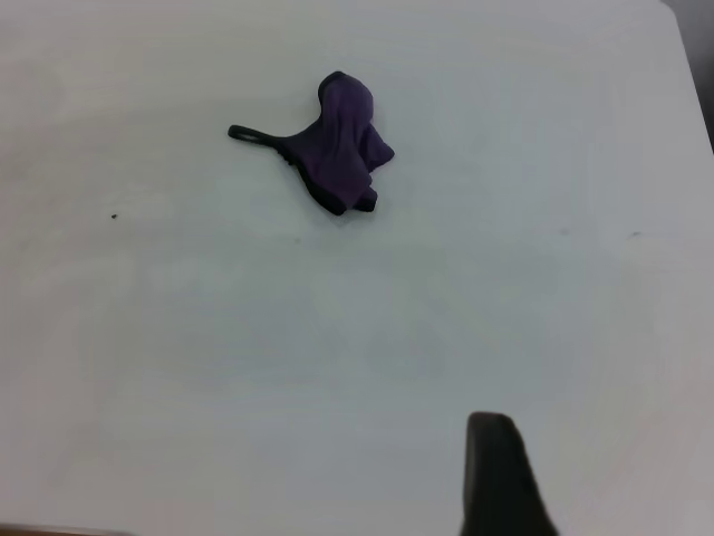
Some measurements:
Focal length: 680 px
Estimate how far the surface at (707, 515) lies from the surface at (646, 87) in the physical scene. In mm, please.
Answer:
About 403 millimeters.
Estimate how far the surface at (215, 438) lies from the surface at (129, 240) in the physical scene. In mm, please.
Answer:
About 183 millimeters.
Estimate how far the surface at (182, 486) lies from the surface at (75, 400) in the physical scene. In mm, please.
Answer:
About 101 millimeters.
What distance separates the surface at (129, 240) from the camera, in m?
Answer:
About 0.552 meters.
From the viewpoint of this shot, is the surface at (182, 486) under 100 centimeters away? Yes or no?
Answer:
Yes.
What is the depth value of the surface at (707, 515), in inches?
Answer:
About 18.1 inches.
